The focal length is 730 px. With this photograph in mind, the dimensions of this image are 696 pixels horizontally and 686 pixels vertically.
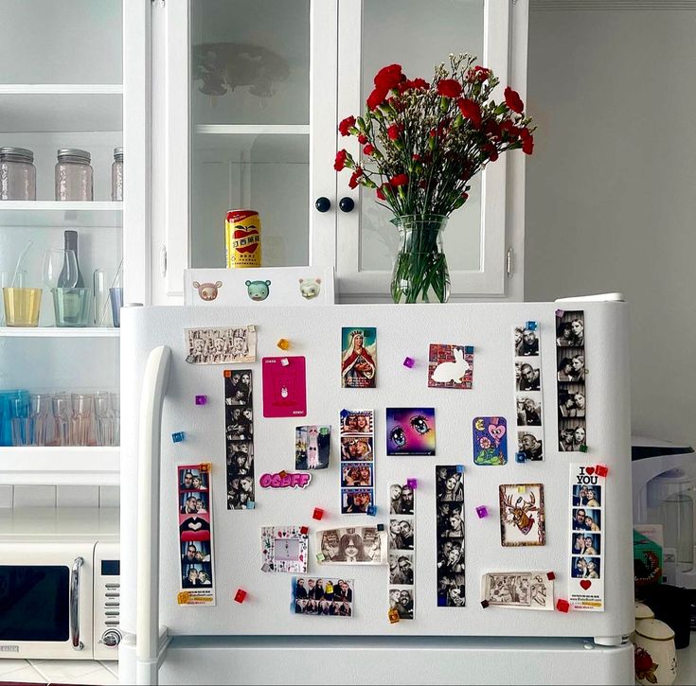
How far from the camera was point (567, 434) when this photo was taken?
106cm

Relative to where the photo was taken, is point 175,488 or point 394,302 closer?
point 175,488

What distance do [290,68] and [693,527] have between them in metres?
1.39

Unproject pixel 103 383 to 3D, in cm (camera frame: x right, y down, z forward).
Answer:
(-56, 9, 168)

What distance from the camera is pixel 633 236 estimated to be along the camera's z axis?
1.83 metres

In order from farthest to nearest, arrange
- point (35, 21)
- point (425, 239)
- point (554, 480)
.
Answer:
point (35, 21) > point (425, 239) > point (554, 480)

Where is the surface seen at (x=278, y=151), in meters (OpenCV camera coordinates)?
(-0.14, -0.40, 1.52)

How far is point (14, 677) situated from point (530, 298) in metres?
1.39

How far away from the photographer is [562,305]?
1068 mm

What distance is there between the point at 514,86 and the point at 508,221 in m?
0.27

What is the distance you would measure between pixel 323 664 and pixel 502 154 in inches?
39.4

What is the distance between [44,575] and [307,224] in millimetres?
868

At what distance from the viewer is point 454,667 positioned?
3.45 ft

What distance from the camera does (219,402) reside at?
108cm

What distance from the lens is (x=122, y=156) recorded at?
1650 millimetres

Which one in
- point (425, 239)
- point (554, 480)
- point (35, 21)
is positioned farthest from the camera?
point (35, 21)

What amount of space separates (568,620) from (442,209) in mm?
687

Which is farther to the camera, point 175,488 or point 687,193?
point 687,193

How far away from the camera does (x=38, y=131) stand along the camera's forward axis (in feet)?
5.67

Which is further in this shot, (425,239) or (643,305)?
(643,305)

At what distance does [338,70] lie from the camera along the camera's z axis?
1.46m

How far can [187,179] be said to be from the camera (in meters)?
1.48

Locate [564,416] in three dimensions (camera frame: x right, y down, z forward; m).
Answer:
(0.32, 0.11, 1.06)
